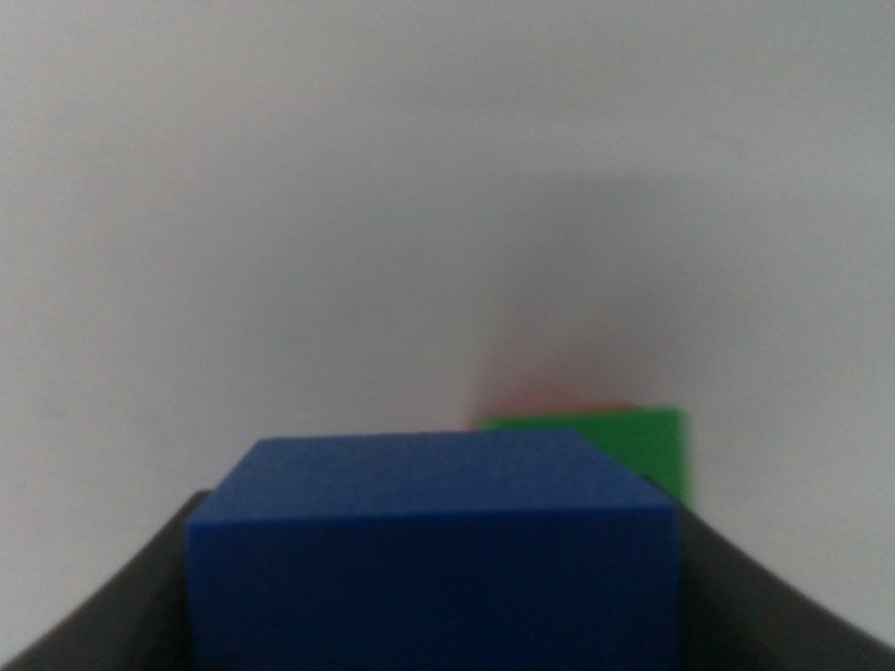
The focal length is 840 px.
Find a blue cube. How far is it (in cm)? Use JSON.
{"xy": [418, 550], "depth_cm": 10.0}
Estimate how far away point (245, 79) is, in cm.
33.2
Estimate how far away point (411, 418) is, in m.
0.32
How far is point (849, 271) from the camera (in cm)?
32.5
